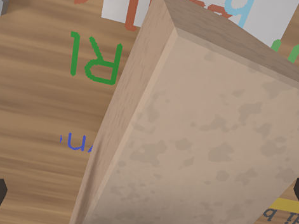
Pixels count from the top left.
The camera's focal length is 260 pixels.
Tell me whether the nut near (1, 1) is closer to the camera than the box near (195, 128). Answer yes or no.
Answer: no
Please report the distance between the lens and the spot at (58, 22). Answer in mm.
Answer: 107 mm
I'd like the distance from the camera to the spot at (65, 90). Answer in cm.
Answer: 12.3 cm
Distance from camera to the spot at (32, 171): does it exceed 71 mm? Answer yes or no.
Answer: yes
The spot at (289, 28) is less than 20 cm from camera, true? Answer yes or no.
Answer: yes
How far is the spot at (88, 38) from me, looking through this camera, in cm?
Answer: 11.1 cm
